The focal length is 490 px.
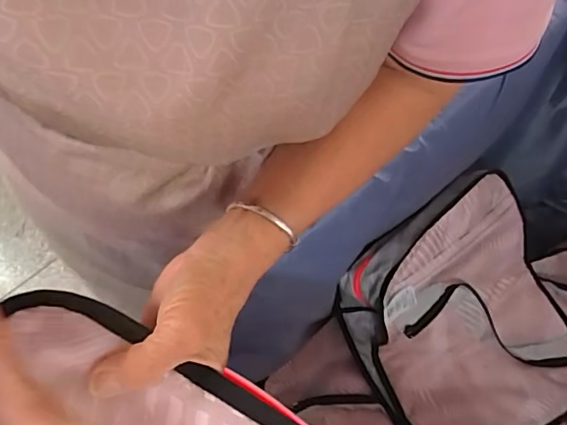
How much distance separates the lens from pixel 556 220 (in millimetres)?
1100

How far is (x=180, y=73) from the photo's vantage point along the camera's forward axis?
0.718 feet

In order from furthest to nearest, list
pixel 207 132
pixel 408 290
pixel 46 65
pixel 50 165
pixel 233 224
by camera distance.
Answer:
pixel 408 290, pixel 50 165, pixel 233 224, pixel 207 132, pixel 46 65

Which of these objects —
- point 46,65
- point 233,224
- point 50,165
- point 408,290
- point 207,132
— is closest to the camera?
point 46,65

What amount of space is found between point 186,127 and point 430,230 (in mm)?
631

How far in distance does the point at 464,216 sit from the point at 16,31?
759 mm

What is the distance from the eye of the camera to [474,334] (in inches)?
35.97

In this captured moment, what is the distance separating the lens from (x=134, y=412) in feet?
0.87

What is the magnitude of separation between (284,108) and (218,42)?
0.199 ft

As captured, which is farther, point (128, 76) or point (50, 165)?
point (50, 165)

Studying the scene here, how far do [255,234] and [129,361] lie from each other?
0.11 m

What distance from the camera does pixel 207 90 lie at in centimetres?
22.6

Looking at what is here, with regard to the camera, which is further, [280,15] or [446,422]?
[446,422]

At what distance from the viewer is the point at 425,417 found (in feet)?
2.76

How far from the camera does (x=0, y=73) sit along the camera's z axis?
24.5 cm

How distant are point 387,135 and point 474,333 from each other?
2.281 feet

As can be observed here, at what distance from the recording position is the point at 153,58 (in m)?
0.22

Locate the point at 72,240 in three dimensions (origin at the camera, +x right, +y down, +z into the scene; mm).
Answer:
(-222, 29, 517)

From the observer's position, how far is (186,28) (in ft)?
0.68

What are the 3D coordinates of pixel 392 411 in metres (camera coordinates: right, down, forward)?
(0.190, 0.347, 0.860)

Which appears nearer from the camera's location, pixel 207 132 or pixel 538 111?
pixel 207 132

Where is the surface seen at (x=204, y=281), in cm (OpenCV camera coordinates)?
(-4.6, 4.0, 28.8)

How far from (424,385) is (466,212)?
31.2 cm
